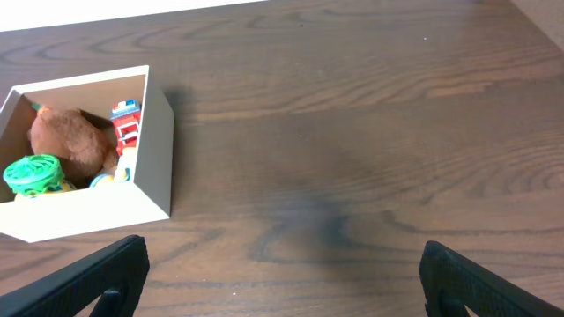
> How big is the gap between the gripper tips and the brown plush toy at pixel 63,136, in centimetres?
approx. 38 centimetres
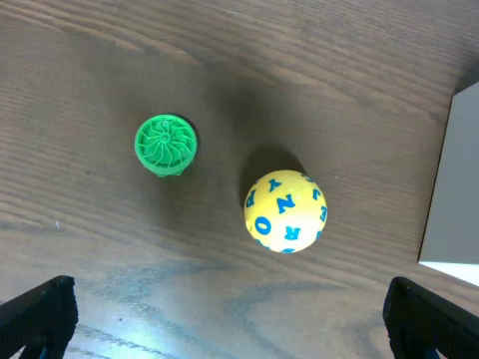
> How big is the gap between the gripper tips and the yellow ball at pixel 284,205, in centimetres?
approx. 15 centimetres
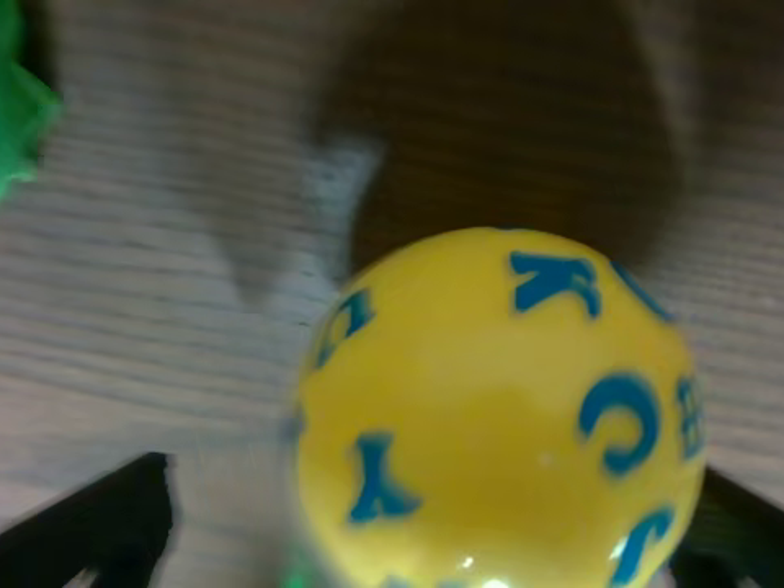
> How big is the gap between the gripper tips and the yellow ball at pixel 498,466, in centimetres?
approx. 4 centimetres
